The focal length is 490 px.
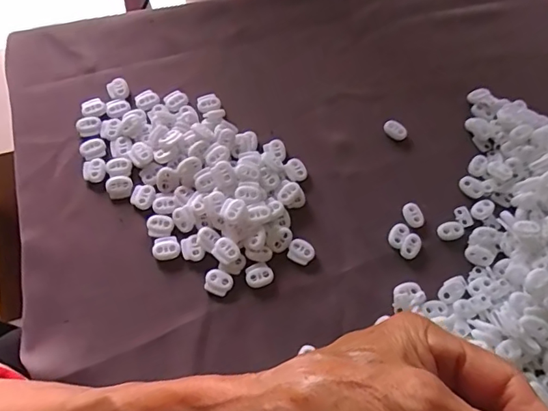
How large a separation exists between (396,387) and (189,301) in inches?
9.57

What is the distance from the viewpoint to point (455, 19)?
0.508m

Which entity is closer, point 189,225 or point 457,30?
point 189,225

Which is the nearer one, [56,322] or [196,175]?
[56,322]

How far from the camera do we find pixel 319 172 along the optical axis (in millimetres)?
441

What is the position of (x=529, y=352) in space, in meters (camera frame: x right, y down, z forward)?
(0.191, 0.110, 0.364)

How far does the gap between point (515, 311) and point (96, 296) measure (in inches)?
12.87

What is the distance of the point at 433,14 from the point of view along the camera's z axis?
1.672ft

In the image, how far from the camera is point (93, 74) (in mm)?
466

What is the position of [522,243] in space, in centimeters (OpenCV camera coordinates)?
(20.5, 3.1, 40.2)

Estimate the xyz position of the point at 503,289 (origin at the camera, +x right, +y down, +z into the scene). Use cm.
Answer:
(18.5, 6.8, 39.2)

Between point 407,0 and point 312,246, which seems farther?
point 407,0

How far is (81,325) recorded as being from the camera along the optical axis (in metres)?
0.376

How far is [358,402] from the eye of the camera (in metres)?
0.166

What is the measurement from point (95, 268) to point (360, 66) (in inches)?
12.39

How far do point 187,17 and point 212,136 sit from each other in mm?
157

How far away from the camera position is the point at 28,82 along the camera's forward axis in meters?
0.467

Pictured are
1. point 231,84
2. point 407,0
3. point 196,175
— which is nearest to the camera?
point 196,175

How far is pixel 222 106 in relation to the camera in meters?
0.454

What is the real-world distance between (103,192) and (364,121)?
248mm

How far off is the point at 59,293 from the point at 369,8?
40.9 centimetres

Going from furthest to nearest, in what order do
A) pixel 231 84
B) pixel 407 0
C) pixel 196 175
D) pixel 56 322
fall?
pixel 407 0
pixel 231 84
pixel 196 175
pixel 56 322

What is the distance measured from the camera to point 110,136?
43.9 cm
